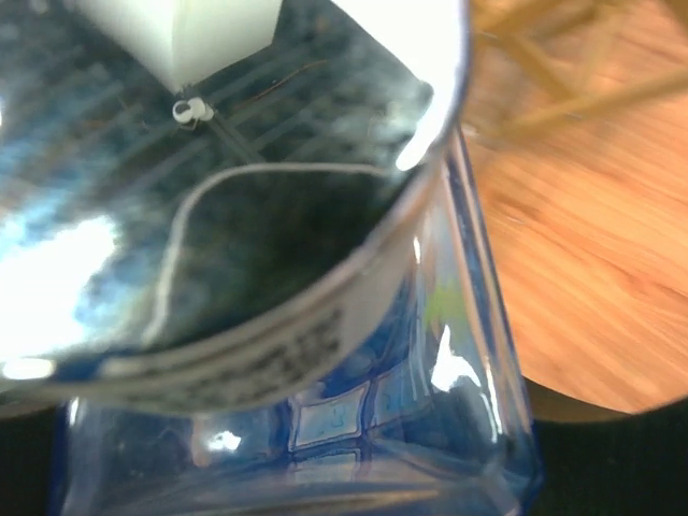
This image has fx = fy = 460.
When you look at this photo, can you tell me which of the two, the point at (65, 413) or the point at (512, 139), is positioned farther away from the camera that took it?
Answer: The point at (512, 139)
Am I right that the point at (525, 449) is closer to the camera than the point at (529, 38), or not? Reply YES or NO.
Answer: YES
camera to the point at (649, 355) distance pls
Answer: Around 39.6cm
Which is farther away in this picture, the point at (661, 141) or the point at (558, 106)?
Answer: The point at (661, 141)
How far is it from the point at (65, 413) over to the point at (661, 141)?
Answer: Around 53.5cm
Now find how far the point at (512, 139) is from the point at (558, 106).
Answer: Around 6.0cm
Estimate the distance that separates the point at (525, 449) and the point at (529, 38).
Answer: Around 36.1cm
